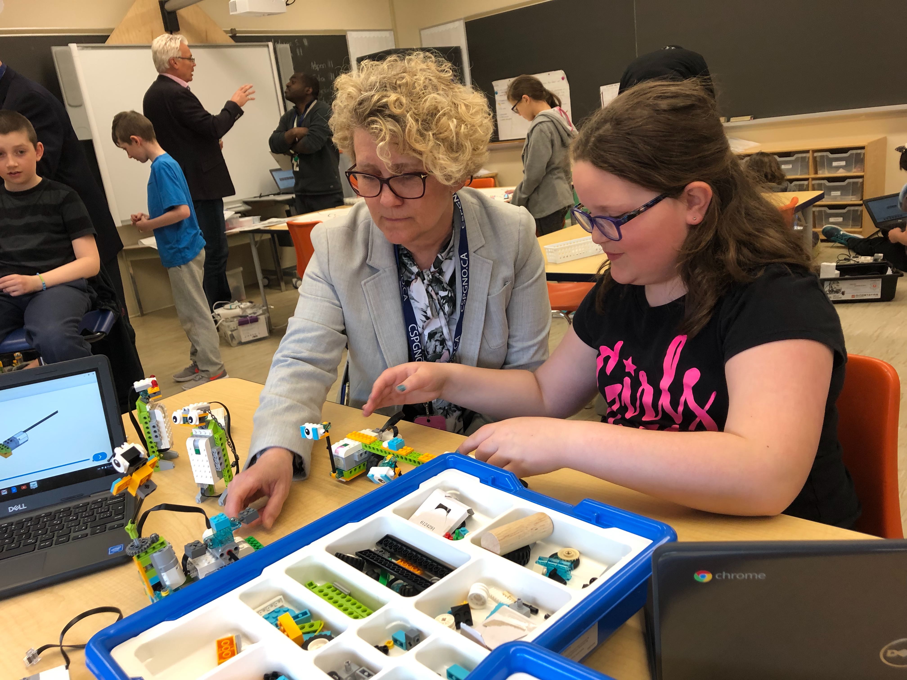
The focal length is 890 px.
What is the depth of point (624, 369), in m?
1.275
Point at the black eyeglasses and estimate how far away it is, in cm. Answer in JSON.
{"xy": [611, 222], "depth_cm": 117.7}
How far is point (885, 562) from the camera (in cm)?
73.3
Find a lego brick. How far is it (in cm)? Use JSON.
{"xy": [340, 599], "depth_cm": 97.4}
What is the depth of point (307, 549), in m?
1.034
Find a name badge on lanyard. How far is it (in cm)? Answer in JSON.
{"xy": [410, 314], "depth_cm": 153.7}
